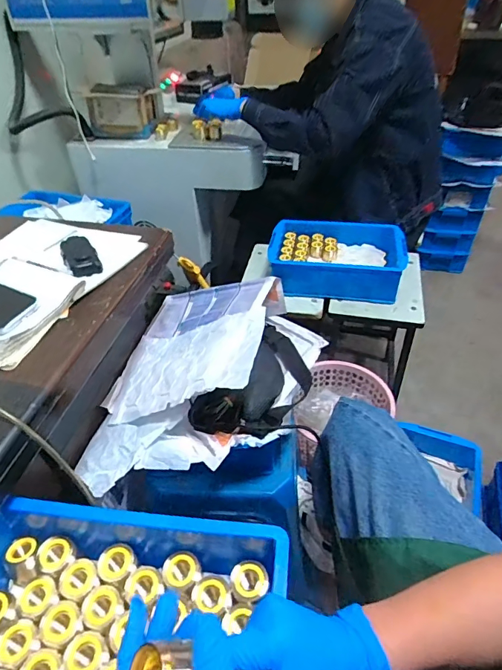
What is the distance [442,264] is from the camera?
1.821 meters

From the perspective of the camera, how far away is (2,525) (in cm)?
49.4

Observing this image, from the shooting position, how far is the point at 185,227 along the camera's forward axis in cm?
142.0

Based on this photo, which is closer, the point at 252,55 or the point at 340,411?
the point at 340,411

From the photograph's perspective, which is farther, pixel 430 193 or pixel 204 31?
pixel 430 193

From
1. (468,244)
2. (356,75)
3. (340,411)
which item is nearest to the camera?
(340,411)

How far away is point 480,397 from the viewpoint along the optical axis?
139.5cm

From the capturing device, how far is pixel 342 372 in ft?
3.893

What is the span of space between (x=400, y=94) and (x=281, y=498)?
101.0cm

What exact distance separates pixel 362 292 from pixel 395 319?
106 millimetres

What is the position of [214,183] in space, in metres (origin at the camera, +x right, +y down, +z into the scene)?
(-0.108, -0.454, 1.265)

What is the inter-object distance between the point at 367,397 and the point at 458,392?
0.418 metres

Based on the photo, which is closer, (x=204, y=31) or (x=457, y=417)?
(x=204, y=31)

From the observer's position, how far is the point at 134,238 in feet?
2.524

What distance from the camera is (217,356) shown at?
67.5cm

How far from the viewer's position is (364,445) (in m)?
0.578

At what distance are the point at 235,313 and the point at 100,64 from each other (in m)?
1.000

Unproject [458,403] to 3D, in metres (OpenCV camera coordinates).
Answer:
(0.670, 0.222, 1.366)

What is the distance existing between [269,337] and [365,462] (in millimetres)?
342

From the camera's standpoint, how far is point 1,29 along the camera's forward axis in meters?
1.132

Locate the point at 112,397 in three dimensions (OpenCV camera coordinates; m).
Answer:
(-0.250, 0.112, 0.764)

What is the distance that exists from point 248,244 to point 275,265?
16.07 inches

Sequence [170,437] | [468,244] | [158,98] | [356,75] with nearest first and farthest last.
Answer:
1. [170,437]
2. [356,75]
3. [158,98]
4. [468,244]
